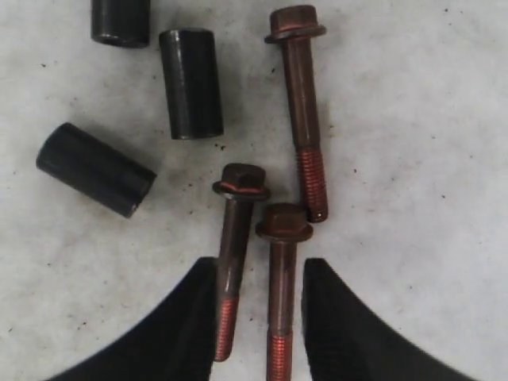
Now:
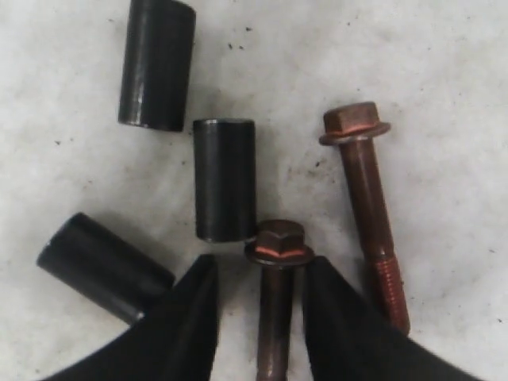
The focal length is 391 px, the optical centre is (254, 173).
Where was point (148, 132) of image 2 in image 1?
[121, 51]
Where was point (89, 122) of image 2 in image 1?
[68, 45]
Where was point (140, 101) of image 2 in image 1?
[108, 14]
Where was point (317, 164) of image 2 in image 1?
[272, 70]
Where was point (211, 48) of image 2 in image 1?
out of view
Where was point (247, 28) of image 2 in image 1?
out of view
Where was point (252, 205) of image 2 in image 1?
[216, 105]
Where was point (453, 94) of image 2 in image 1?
out of view
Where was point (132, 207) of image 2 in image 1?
[115, 119]
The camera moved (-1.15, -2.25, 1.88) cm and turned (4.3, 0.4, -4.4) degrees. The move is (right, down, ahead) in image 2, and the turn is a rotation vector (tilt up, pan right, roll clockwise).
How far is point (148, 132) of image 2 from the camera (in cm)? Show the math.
Match in image 1: (121, 51)
Lens distortion: small
Corrected for the turn = (121, 51) rotated by (-4.3, -0.4, 4.4) degrees = (129, 73)
Parallax in y = 73 - 132 = -59 px
Pixels from centre = 73 - 173 = -100 px
Depth = (focal length * move down - pixels from centre * move ahead) / parallax = (391 * (-2.25) - (-100) * 1.88) / (-59) = (-879.75 - (-188)) / (-59) = -691.75 / (-59) = 11.7 cm
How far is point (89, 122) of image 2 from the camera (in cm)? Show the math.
Match in image 1: (68, 45)
Lens distortion: small
Corrected for the turn = (68, 45) rotated by (-4.3, -0.4, 4.4) degrees = (78, 63)
Parallax in y = 63 - 122 = -59 px
Pixels from centre = 63 - 173 = -110 px
Depth = (focal length * move down - pixels from centre * move ahead) / parallax = (391 * (-2.25) - (-110) * 1.88) / (-59) = (-879.75 - (-206.8)) / (-59) = -672.95 / (-59) = 11.4 cm
